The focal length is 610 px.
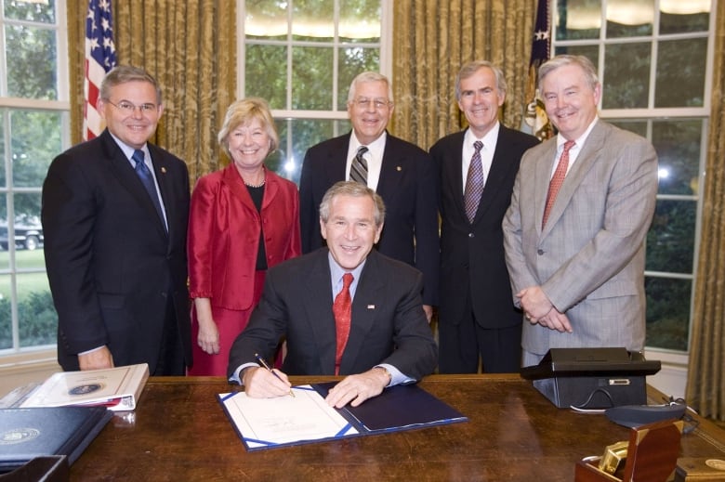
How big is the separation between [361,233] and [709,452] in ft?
3.91

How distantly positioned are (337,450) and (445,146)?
1953mm

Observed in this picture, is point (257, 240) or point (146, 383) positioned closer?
point (146, 383)

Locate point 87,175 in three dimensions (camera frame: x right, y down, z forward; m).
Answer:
(-1.00, -0.24, 2.24)

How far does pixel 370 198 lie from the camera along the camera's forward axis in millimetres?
2154

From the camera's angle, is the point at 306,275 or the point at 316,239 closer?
the point at 306,275

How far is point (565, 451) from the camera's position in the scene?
4.54ft

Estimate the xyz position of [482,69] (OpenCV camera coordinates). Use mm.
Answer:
(568, -811, 2883)

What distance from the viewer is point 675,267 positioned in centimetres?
451

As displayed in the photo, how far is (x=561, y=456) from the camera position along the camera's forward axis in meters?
1.36

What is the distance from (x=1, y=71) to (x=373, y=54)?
2.57m

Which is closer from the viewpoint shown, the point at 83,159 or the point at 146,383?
the point at 146,383

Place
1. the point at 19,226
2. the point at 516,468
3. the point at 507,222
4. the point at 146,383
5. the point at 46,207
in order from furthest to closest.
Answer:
the point at 19,226, the point at 507,222, the point at 46,207, the point at 146,383, the point at 516,468

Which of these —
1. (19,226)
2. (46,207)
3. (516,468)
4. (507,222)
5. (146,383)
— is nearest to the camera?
(516,468)

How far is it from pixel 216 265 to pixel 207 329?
277mm

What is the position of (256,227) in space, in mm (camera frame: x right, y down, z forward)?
(-463, -61, 2660)

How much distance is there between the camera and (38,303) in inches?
171

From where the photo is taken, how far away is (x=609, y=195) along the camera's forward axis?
2.29 metres

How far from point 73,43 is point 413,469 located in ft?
12.6

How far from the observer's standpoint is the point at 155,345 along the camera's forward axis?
242 cm

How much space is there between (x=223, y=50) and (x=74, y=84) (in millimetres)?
1000

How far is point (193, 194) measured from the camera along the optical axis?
8.96 ft

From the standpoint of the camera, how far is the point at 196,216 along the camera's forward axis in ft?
8.64
